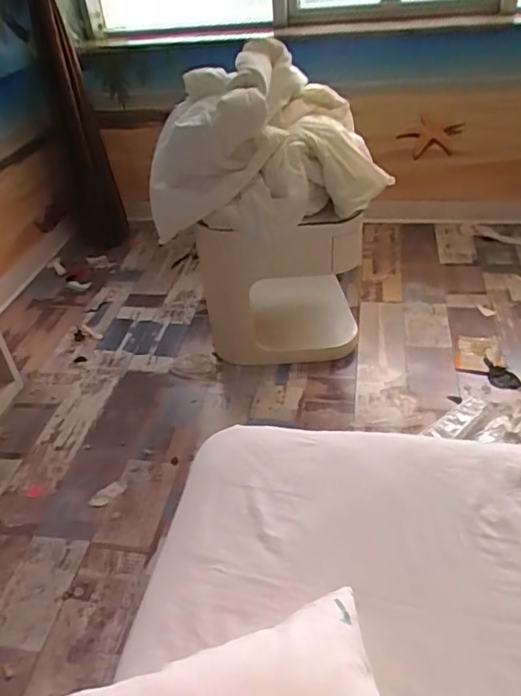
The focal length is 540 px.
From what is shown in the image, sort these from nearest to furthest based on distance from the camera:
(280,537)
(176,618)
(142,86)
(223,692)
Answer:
(223,692), (176,618), (280,537), (142,86)

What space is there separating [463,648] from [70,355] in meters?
1.717

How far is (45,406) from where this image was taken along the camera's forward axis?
188.1cm

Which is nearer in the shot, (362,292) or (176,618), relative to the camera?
(176,618)

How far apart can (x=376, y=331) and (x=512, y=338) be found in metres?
0.478

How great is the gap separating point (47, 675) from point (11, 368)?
3.570 ft

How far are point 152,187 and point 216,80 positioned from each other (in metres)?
0.350

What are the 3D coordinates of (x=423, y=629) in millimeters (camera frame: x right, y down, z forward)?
(222, 384, 735)

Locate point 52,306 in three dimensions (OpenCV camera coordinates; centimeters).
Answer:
(-90.1, -18.0, 233.4)

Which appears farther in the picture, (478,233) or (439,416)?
(478,233)

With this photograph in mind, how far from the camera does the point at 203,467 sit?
992mm

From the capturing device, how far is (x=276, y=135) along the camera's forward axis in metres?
1.413

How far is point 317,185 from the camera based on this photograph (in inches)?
61.00

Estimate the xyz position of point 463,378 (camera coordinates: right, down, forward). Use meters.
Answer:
(0.672, 0.101, 1.787)

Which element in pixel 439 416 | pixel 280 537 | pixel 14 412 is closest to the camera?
pixel 280 537

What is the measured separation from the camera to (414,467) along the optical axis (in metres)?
0.936

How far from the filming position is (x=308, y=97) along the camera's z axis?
1.517 m

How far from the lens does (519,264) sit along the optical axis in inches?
85.82

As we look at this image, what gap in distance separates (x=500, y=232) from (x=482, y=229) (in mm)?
77

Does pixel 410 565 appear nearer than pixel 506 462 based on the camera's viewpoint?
Yes

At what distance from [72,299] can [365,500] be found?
1847mm

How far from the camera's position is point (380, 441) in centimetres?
100.4

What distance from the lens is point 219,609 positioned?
76.3 centimetres
